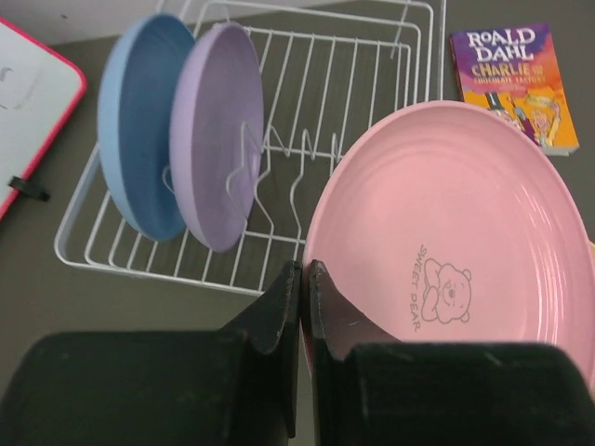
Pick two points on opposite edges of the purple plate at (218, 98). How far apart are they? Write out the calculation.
Real span ≈ 17.7 cm
Edges: (217, 27), (217, 251)
Span in pixels = 251 - 27 = 224 px
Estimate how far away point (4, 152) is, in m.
0.402
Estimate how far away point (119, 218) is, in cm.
42.0
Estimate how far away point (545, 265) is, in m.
0.215
